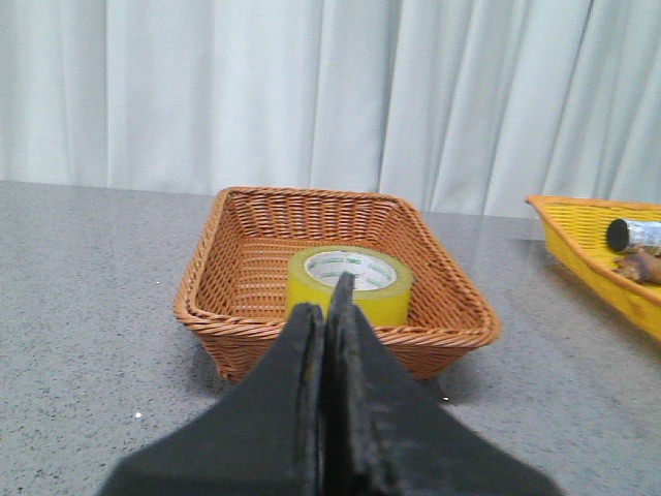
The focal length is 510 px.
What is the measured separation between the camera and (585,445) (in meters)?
0.36

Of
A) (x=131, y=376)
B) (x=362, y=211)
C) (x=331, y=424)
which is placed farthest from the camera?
(x=362, y=211)

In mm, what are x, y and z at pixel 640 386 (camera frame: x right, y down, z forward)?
(264, 138, 436)

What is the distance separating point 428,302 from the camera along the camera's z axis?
18.72 inches

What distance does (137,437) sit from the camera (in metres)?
0.33

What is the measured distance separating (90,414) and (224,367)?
0.299 ft

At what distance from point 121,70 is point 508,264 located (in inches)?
23.85

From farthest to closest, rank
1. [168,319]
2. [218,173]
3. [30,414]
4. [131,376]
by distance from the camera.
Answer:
1. [218,173]
2. [168,319]
3. [131,376]
4. [30,414]

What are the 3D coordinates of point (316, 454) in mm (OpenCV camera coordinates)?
(-2, 34, 76)

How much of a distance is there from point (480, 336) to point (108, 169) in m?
0.64

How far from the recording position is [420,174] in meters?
0.84

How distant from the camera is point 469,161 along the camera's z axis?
84.7 centimetres

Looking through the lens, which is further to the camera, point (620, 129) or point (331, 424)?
point (620, 129)

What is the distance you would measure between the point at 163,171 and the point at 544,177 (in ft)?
2.06

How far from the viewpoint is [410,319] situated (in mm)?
482

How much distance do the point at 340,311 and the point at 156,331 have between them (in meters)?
0.37

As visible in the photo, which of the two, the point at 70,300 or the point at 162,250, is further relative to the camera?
the point at 162,250

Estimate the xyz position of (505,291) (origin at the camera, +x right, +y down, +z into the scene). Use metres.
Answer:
(0.202, 0.077, 0.590)

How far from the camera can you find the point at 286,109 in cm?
78.3

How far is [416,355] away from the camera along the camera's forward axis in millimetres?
369

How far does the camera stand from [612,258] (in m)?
0.70

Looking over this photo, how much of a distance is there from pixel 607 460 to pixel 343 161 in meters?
0.57
